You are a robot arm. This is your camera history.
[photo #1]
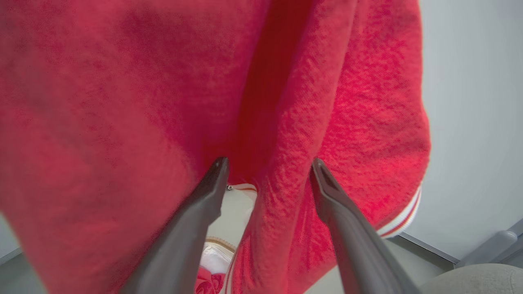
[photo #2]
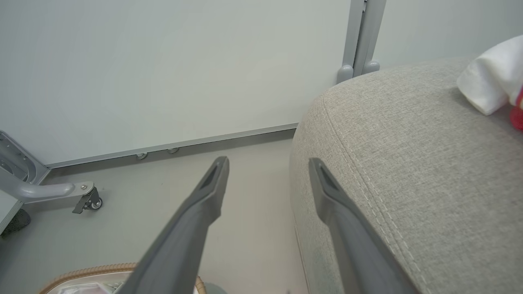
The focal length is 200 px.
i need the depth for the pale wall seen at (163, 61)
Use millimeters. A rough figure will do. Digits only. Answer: 447
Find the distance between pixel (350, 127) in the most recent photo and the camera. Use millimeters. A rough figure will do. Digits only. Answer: 197
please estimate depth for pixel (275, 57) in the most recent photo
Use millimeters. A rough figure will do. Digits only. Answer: 472
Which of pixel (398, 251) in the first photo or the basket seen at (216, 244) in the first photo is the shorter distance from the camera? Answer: basket seen at (216, 244) in the first photo
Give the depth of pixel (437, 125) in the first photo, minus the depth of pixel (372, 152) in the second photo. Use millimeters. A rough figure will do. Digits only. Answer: 274
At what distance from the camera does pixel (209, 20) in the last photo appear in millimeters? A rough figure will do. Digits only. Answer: 405
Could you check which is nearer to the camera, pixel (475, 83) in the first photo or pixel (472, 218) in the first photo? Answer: pixel (475, 83) in the first photo
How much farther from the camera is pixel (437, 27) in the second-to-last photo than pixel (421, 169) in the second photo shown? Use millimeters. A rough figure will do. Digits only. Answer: 235
